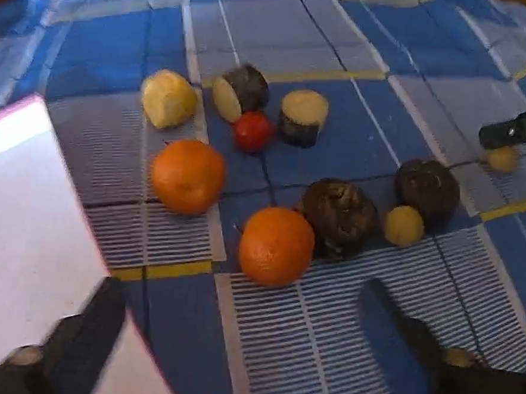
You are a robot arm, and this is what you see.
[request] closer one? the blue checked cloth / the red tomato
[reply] red tomato
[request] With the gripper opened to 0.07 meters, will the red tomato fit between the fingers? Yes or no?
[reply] yes
